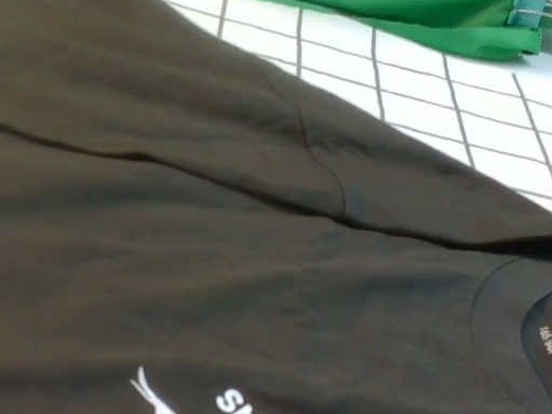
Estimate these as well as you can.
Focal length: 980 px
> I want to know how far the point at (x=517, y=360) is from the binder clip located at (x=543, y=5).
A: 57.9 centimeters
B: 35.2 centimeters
B
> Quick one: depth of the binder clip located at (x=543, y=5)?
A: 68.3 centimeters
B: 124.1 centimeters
A
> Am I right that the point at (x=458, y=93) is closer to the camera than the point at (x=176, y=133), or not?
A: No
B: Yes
A
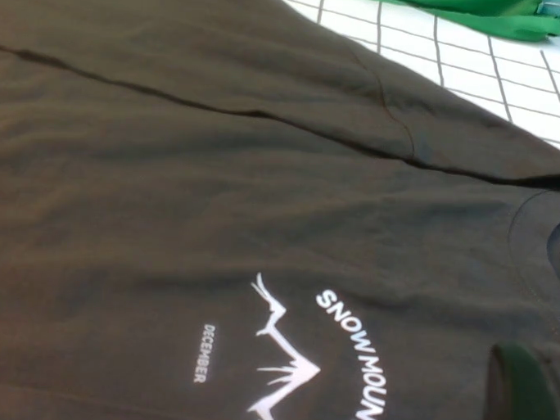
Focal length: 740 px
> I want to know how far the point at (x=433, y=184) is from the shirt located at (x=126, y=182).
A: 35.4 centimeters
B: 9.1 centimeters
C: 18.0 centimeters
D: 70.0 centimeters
C
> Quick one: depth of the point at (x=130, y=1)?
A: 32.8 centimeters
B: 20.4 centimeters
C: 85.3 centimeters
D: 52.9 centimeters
D
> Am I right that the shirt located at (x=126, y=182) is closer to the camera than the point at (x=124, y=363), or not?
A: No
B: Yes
A
